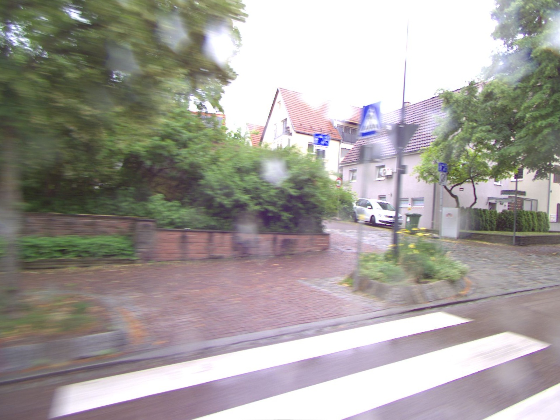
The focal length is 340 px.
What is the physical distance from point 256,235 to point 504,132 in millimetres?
12099

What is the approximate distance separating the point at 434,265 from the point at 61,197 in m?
9.43

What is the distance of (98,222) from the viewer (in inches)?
340

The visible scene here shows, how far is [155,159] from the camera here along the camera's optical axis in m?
9.39

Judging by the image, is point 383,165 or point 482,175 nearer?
point 482,175

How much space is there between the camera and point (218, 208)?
9.72 m

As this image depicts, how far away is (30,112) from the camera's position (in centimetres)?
363

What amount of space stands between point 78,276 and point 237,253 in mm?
3782

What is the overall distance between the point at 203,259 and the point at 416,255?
527 cm

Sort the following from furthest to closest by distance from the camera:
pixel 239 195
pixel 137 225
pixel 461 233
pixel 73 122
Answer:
pixel 461 233 > pixel 239 195 > pixel 137 225 > pixel 73 122

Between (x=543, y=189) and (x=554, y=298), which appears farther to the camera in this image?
(x=543, y=189)

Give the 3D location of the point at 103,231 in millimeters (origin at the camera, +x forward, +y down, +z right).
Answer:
(8693, 515, -4423)

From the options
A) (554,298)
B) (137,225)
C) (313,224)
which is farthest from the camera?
(313,224)

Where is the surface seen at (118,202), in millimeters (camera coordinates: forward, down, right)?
(9186, -200, -4271)

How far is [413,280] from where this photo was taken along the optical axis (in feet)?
20.2

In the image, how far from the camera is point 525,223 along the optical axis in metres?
21.1

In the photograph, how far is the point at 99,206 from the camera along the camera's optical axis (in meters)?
9.08

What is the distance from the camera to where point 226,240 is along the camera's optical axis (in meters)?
9.35

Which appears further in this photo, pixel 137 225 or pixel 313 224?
pixel 313 224

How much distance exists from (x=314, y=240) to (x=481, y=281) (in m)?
4.77

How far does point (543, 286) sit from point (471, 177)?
14.3 meters

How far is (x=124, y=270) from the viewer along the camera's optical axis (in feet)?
25.7

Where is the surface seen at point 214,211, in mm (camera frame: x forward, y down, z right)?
(9517, 29, -1807)
